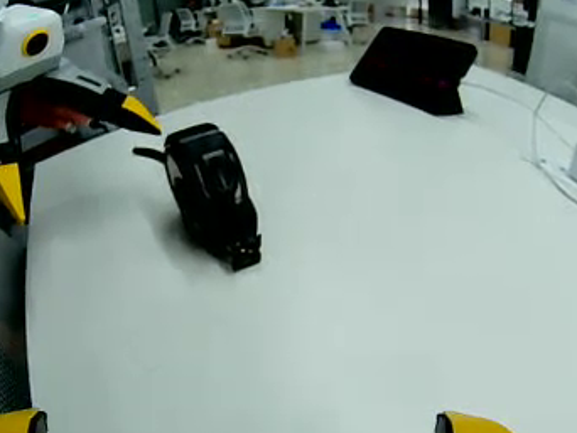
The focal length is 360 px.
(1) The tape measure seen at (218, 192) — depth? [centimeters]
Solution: 24.0 centimeters
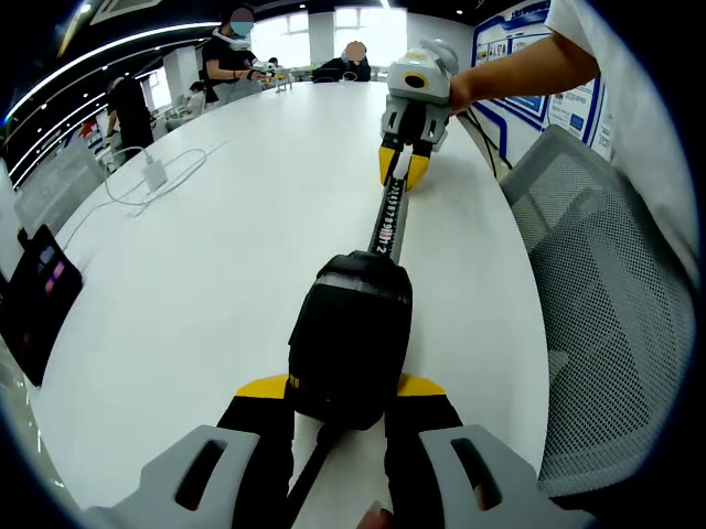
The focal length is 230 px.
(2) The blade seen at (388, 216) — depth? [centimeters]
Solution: 23.3 centimeters
